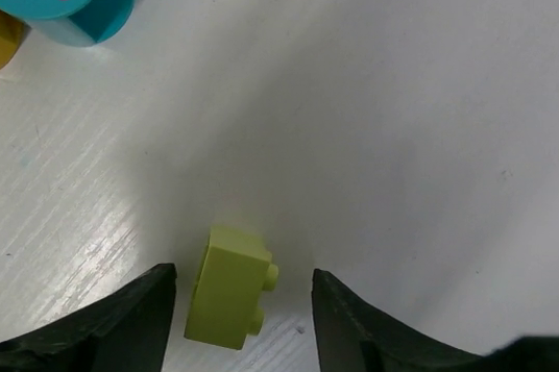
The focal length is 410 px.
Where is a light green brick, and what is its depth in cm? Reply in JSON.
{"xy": [231, 301], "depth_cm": 12.6}
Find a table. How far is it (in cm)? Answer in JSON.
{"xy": [424, 134], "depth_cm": 15.1}
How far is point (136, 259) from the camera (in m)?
0.152
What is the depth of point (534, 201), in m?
0.161
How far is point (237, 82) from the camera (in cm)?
14.2
